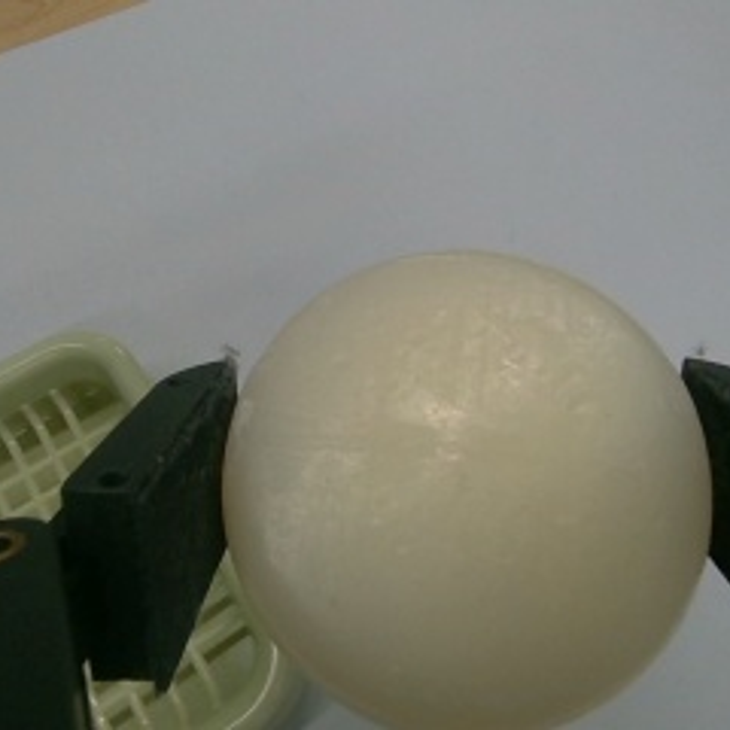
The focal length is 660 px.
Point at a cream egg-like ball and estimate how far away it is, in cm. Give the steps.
Pixel: (469, 463)
Opposite edges: (226, 491), (710, 491)
Size in pixels = 710 − 226 = 484 px
True size ≈ 6.1 cm
Depth = focal length × true size / size in pixels = 660 × 6.1 / 484 = 8.3 cm
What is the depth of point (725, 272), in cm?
24.7
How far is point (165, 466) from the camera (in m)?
0.072
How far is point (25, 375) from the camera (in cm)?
18.7
